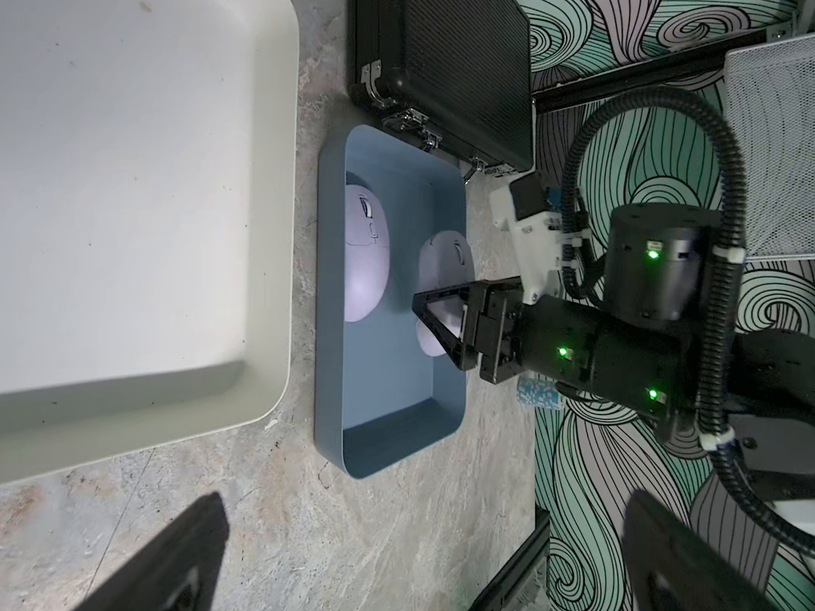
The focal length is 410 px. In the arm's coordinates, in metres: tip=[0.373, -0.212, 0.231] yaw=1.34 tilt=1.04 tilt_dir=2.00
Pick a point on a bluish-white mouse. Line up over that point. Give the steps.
Bluish-white mouse: pixel (367, 236)
Spot straight below the gripper: (102, 395)
Gap right in the picture ≈ 0.164 m
Gap up in the picture ≈ 0.098 m
Picture right, in the arm's axes = (cos(yaw), sin(yaw)) = (cos(1.34), sin(1.34)) = (0.229, 0.973)
Picture up, in the arm's axes = (-sin(yaw), cos(yaw)) = (-0.973, 0.229)
Move = gap right × picture right + gap up × picture up = 0.164 × (0.229, 0.973) + 0.098 × (-0.973, 0.229) = (-0.058, 0.182) m
Target = tip + move = (0.373, -0.212) + (-0.058, 0.182) = (0.315, -0.030) m
Length of the move = √((-0.058)² + 0.182²) = 0.191 m
Already lined up (within 0.02 m)? 0.191 ≥ 0.02, so no
